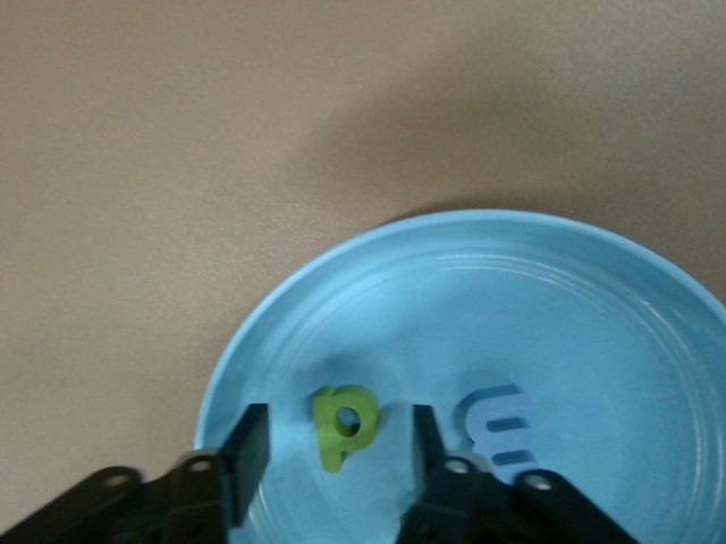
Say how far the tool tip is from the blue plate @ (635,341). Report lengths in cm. 11.3 centimetres
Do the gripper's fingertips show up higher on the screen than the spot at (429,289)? no
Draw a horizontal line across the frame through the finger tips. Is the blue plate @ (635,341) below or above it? above
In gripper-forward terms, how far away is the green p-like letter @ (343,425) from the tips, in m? 0.006 metres
